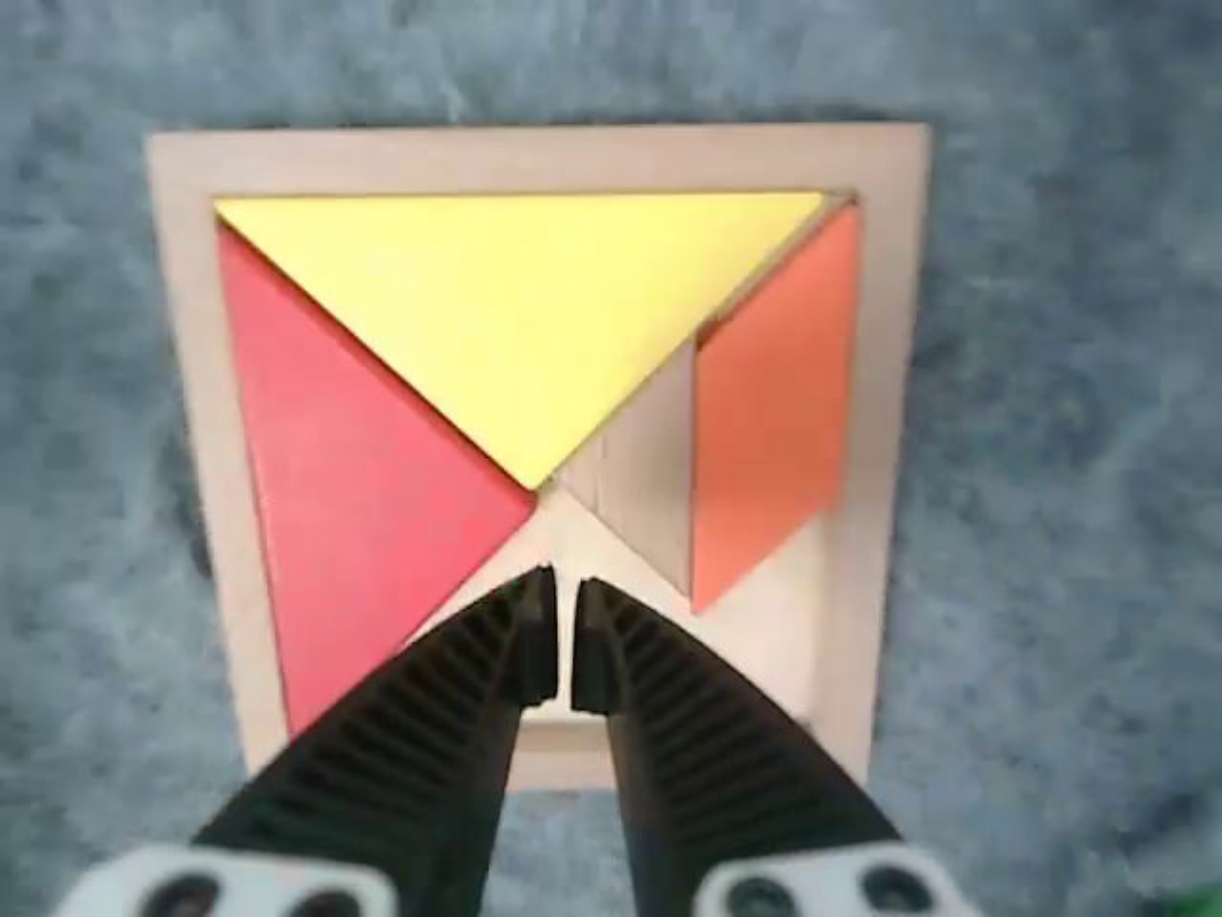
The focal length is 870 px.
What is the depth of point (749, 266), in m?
0.143
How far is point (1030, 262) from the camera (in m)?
0.147
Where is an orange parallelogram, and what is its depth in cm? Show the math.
Location: (774, 423)
Endpoints: (694, 403), (848, 413)
Apparent span = √((848 − 694)² + (413 − 403)²) = 154 px
True span ≈ 2.6 cm
Depth = focal length × true span ÷ apparent span = 870 × 2.6 ÷ 154 = 14.7 cm
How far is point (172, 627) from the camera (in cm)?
17.2
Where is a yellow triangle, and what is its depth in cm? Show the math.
Location: (526, 308)
Endpoints: (527, 196), (530, 488)
Apparent span = √((530 − 527)² + (488 − 196)²) = 292 px
True span ≈ 4.9 cm
Depth = focal length × true span ÷ apparent span = 870 × 4.9 ÷ 292 = 14.6 cm
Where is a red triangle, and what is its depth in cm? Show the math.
Location: (354, 505)
Endpoints: (255, 480), (474, 448)
Apparent span = √((474 − 255)² + (480 − 448)²) = 221 px
True span ≈ 4.0 cm
Depth = focal length × true span ÷ apparent span = 870 × 4.0 ÷ 221 = 15.7 cm
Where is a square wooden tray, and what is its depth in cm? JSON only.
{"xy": [537, 157], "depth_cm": 14.1}
